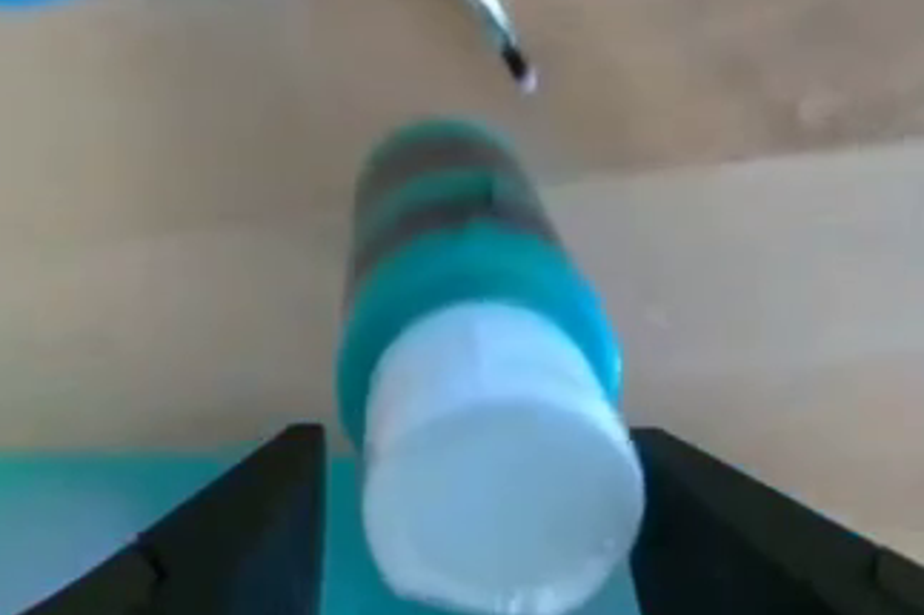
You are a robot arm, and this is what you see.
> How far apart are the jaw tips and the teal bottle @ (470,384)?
2.7 centimeters
